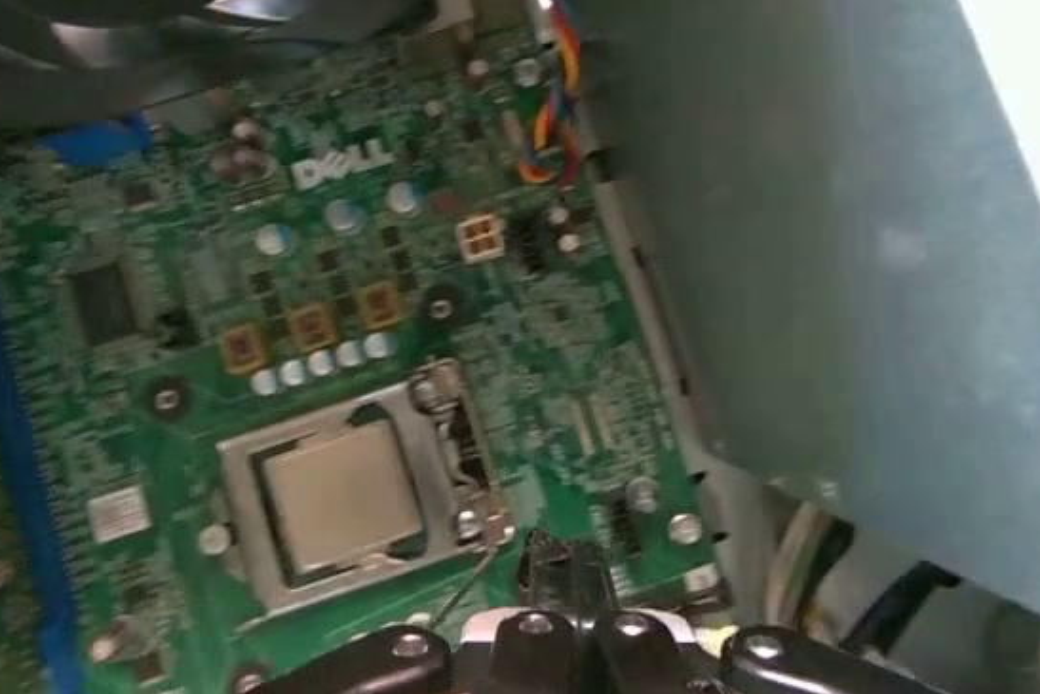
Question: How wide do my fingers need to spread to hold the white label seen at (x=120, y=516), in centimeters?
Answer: 1.4 centimeters wide.

